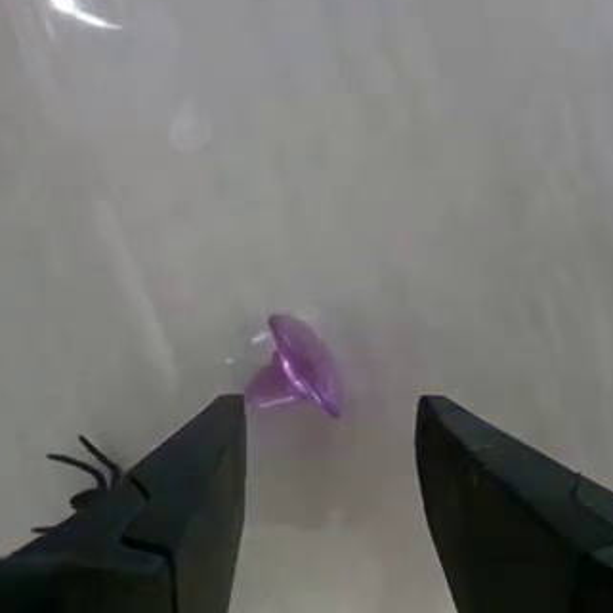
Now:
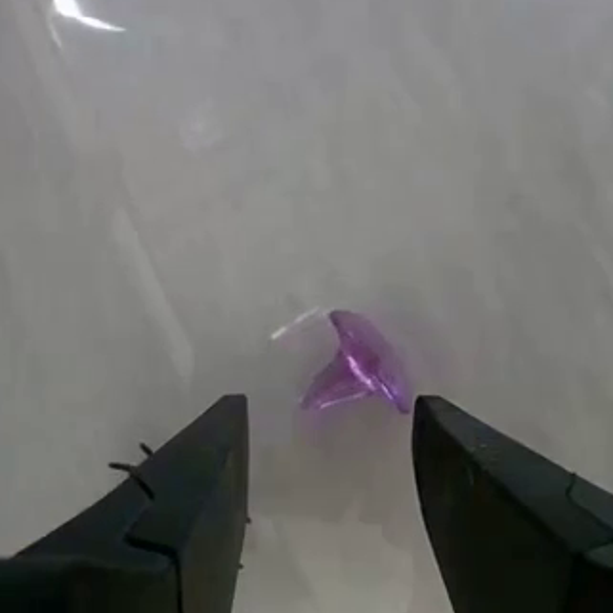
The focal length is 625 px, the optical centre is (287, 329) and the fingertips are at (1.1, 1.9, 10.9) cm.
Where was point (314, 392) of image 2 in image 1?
[251, 393]
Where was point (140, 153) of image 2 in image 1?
[120, 153]
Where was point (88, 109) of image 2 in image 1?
[75, 107]
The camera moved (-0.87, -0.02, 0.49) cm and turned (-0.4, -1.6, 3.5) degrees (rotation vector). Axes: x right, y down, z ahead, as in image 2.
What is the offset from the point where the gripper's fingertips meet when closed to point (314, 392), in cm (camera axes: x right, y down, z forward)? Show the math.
Match in image 1: (251, 393)
Lens distortion: small
Without the rotation = (251, 393) rotated by (0.4, 1.6, -3.5) degrees = (272, 390)
Parallax in x = 272 - 314 = -42 px
Pixels from centre = 272 - 287 = -15 px
Depth = (focal length * move right - pixels from centre * move ahead) / parallax = (625 * (-0.87) - (-15) * 0.49) / (-42) = (-543.75 - (-7.35)) / (-42) = -536.4 / (-42) = 12.8 cm
Right of the camera = (x - centre x) * depth / focal length = (314 - 287) * 12.8 / 625 = 0.6 cm
Down from the camera = (y - centre y) * depth / focal length = (392 - 329) * 12.8 / 625 = 1.3 cm
Offset = (right, down, depth) - fingertips = (0.6, 1.3, 12.8) - (1.1, 1.9, 10.9) = (-0.5, -0.6, 1.9) cm
Between the fingers? no
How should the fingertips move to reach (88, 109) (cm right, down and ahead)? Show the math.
Match in image 1: (75, 107)
Lens distortion: small
Without the rotation = (75, 107) rotated by (0.4, 1.6, -3.5) degrees = (81, 117)
Parallax in y = 117 - 109 = 8 px, too small to triangulate
Depth by eye ~ 14.3 cm
Right of the camera = (x - centre x) * depth / focal length = (88 - 287) * 14.3 / 625 = -4.6 cm
Down from the camera = (y - centre y) * depth / focal length = (109 - 329) * 14.3 / 625 = -5.0 cm
Offset = (right, down, depth) - fingertips = (-4.6, -5.0, 14.3) - (1.1, 1.9, 10.9) = (-5.7, -6.9, 3.4) cm
Between the fingers? no
